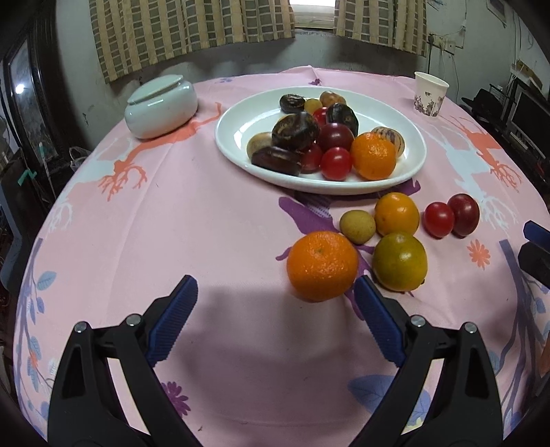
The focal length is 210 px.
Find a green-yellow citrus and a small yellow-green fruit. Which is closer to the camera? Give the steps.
Green-yellow citrus: at (400, 261), depth ≈ 11.0 cm
Small yellow-green fruit: at (358, 227), depth ≈ 14.4 cm
Depths: 11.0 < 14.4
Answer: green-yellow citrus
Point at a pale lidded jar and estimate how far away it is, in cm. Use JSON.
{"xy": [160, 107], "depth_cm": 26.1}
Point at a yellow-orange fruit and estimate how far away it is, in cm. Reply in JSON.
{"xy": [397, 213], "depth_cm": 13.6}
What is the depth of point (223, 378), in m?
0.102
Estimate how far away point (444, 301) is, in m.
0.116
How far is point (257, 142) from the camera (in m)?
0.195
